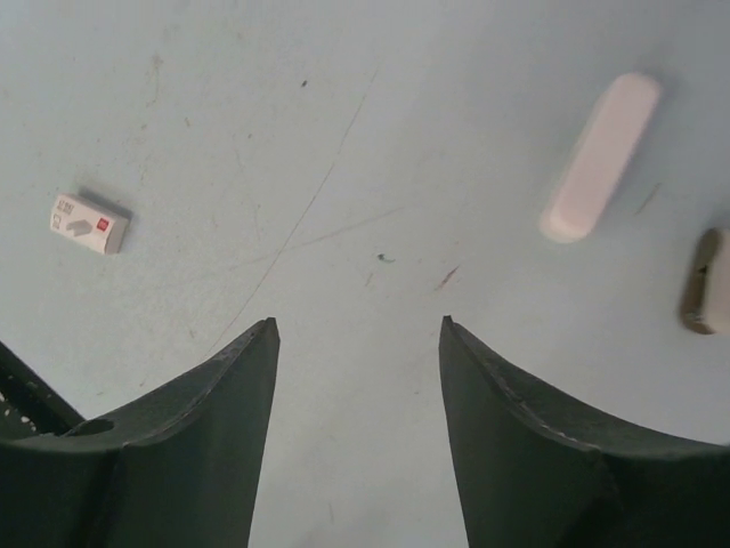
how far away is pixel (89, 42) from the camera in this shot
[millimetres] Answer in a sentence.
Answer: Pixel (89, 42) has a depth from the camera of 395 mm.
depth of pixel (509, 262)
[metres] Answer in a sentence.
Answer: Along the camera's viewing axis, pixel (509, 262) is 0.340 m out.
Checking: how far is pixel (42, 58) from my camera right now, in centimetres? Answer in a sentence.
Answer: Pixel (42, 58) lies at roughly 40.3 cm from the camera.
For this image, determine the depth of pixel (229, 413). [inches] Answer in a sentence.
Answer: The range from the camera to pixel (229, 413) is 4.1 in.
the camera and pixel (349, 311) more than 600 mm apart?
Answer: no
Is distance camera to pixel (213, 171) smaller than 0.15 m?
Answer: no
